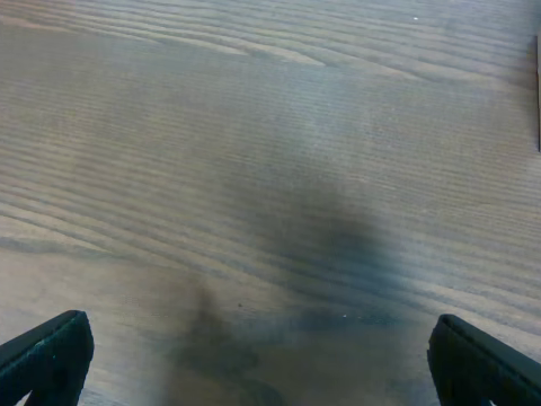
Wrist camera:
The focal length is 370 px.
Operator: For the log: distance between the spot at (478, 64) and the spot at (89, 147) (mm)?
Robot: About 333 mm
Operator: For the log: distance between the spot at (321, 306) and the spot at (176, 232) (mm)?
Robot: About 101 mm
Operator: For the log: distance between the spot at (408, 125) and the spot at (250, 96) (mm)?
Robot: About 128 mm
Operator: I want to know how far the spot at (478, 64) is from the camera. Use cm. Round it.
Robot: About 32 cm
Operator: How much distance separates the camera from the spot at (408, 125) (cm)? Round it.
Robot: About 28 cm
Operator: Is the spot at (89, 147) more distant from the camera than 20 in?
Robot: No
